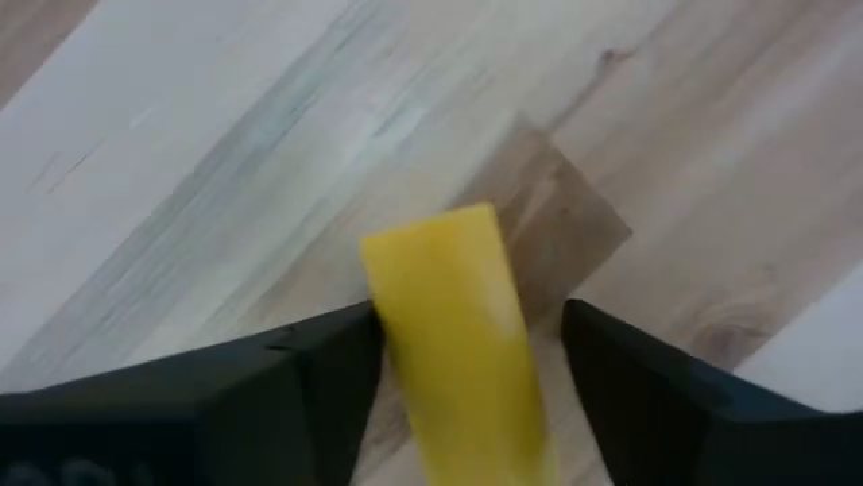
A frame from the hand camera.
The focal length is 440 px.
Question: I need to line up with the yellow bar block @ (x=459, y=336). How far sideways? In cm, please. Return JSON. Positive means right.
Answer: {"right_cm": -0.6}

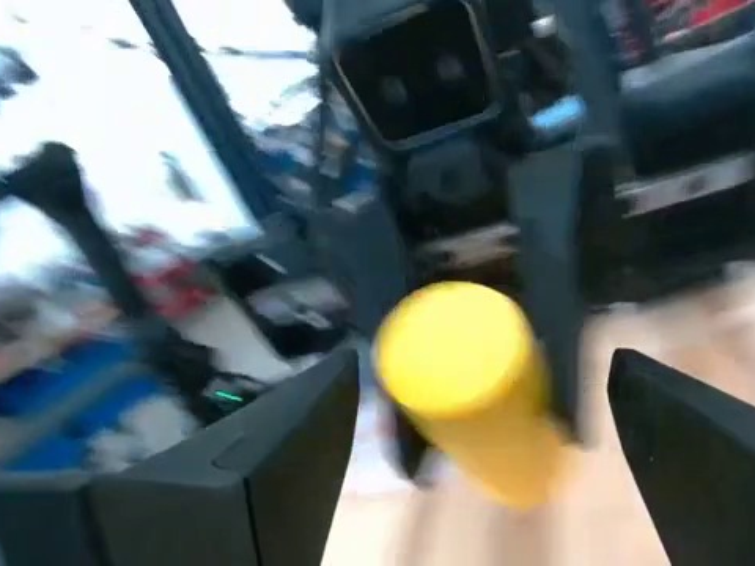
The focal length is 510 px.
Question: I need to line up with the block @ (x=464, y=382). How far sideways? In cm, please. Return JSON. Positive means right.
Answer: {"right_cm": -0.6}

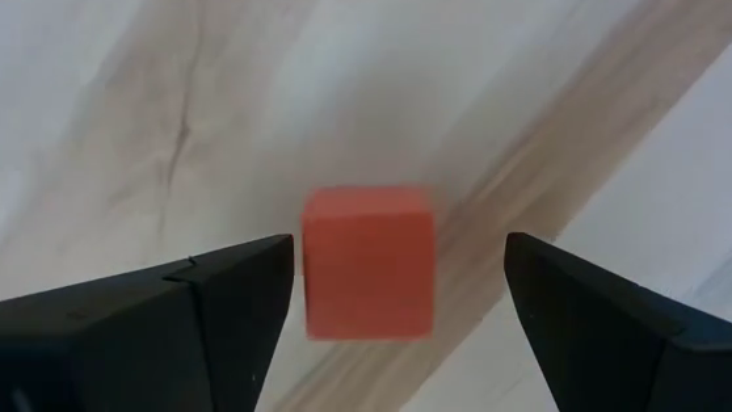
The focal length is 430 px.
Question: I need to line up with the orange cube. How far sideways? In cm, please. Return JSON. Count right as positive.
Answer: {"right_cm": -0.9}

